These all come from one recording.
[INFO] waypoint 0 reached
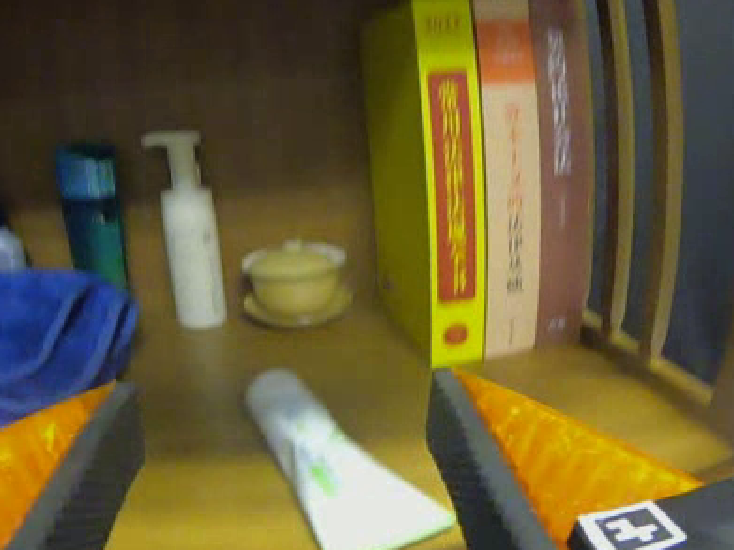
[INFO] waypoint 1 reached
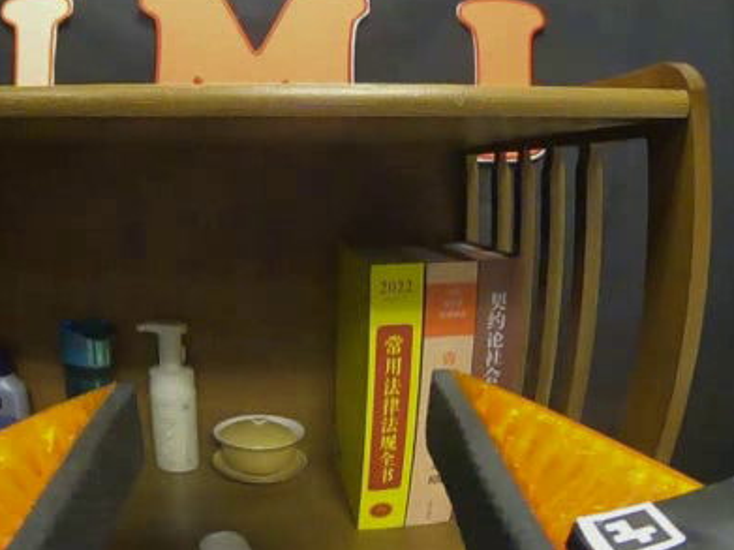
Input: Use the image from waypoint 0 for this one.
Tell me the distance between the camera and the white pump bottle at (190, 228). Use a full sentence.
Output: The camera is separated from the white pump bottle at (190, 228) by 51.0 cm.
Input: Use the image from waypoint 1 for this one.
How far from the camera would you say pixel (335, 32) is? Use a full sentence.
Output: Pixel (335, 32) is at a depth of 94.6 cm.
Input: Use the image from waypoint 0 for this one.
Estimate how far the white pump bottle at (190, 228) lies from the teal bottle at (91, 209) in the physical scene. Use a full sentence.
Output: The vector from the teal bottle at (91, 209) to the white pump bottle at (190, 228) has a length of 8.8 cm.
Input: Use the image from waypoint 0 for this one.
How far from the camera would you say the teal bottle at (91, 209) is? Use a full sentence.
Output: The z-distance from the camera to the teal bottle at (91, 209) is 48.1 cm.
